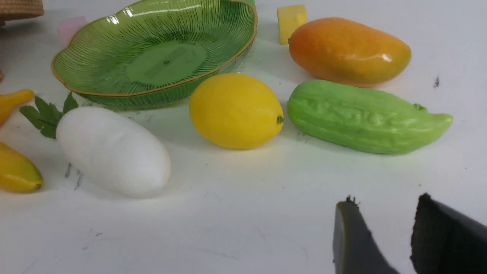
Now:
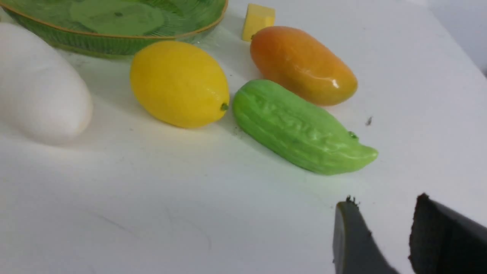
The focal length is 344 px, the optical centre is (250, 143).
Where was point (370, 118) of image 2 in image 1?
[437, 79]
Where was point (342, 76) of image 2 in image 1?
[392, 48]
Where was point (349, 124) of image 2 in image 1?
[414, 93]
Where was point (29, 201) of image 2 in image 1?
[141, 252]
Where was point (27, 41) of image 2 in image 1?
[101, 117]
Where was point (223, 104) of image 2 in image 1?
[278, 117]
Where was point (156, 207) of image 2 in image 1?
[246, 230]
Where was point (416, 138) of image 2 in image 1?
out of view
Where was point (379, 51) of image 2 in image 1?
[426, 3]
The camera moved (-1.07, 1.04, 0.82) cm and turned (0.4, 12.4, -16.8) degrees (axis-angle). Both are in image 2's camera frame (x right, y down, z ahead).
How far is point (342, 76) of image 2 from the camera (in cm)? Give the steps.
Match in image 1: (392, 48)
Lens distortion: small
With the camera's turn undone = (392, 48) rotated by (-0.4, -12.4, 16.8) degrees = (331, 88)
Parallax in y = 88 - 76 = 12 px
Pixels from centre = 88 - 143 = -55 px
Depth = (focal length · move down - pixels from centre · move ahead) / parallax = (344 · 1.04 - (-55) · 0.82) / 12 = (357.76 - (-45.1)) / 12 = 402.86 / 12 = 33.6 cm
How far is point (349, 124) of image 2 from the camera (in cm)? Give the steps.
Match in image 1: (414, 93)
Lens distortion: small
With the camera's turn undone = (414, 93) rotated by (-0.4, -12.4, 16.8) degrees = (337, 135)
Parallax in x = 337 - 349 = -12 px
Pixels from centre = 337 - 250 = 87 px
Depth = (focal length · move right - pixels from centre · move ahead) / parallax = (344 · (-1.07) - 87 · 0.82) / (-12) = (-368.08 - 71.34) / (-12) = -439.42 / (-12) = 36.6 cm
